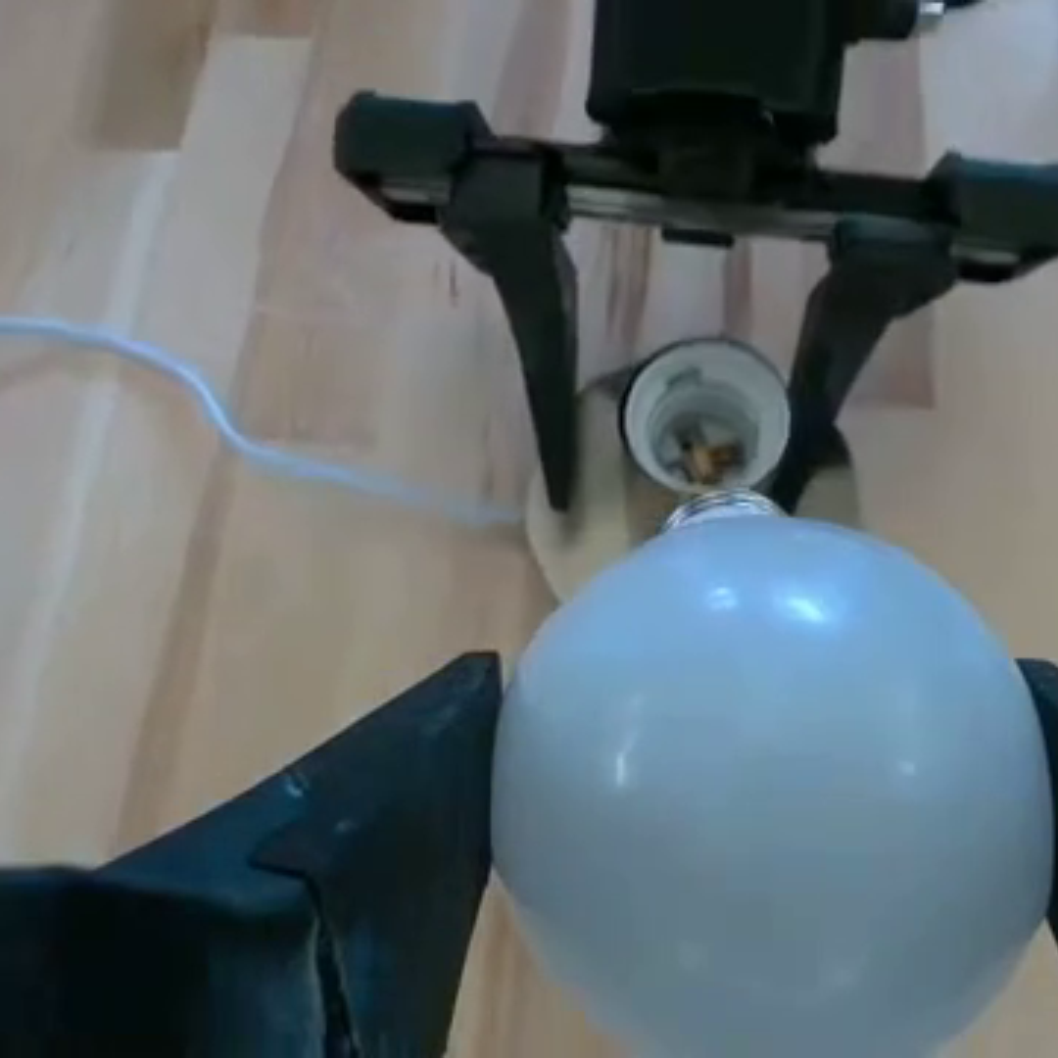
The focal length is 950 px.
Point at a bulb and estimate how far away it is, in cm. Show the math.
Location: (771, 777)
Edges: (495, 787), (1047, 787)
Apparent span = 1047 - 495 = 552 px
Physical span ≈ 5.1 cm
Distance = focal length × physical span / apparent span = 950 × 5.1 / 552 = 8.8 cm
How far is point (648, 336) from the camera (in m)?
0.302
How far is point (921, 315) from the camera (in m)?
0.305
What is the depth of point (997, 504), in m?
0.284
